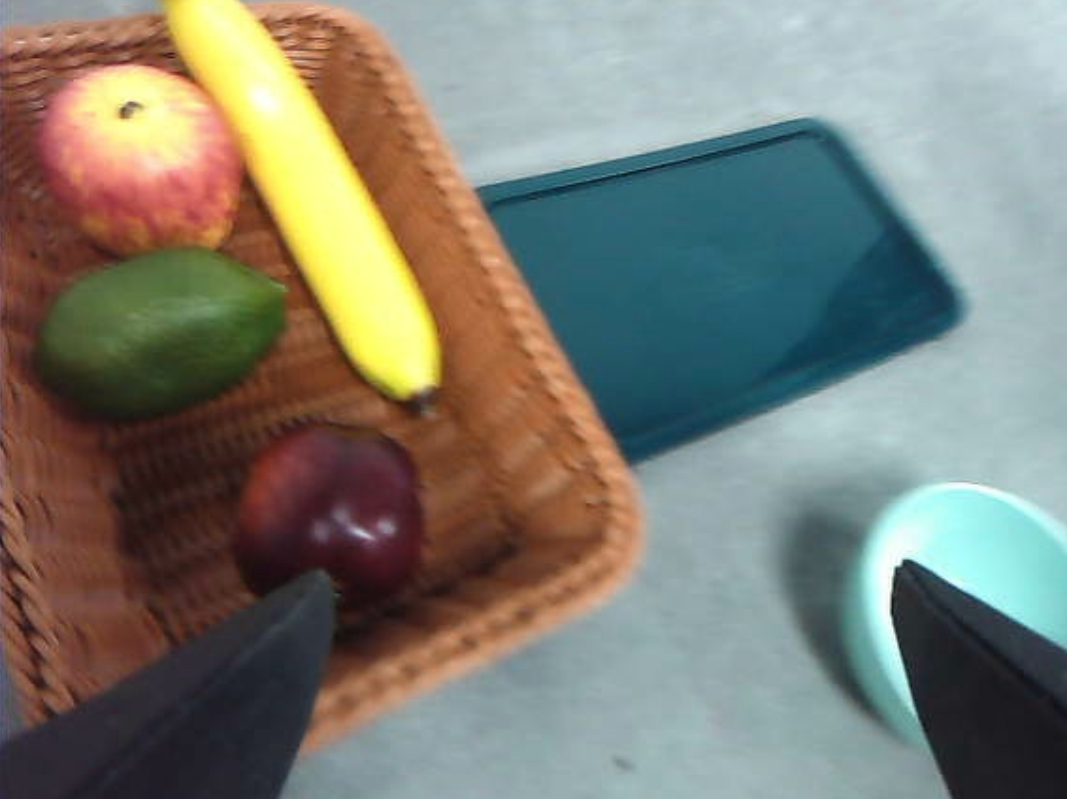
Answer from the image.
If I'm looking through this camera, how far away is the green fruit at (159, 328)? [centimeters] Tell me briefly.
In camera coordinates, the green fruit at (159, 328) has a depth of 30.1 centimeters.

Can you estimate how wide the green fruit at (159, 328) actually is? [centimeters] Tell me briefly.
The green fruit at (159, 328) is approximately 5.6 centimeters in width.

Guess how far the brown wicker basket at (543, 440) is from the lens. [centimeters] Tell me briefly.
In camera coordinates, the brown wicker basket at (543, 440) has a depth of 33.5 centimeters.

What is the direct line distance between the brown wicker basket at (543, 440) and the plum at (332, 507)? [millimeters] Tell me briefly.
Going straight from the brown wicker basket at (543, 440) to the plum at (332, 507) covers 85 millimeters.

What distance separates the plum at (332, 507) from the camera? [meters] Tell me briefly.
The estimated depth of the plum at (332, 507) from the camera is 0.285 meters.

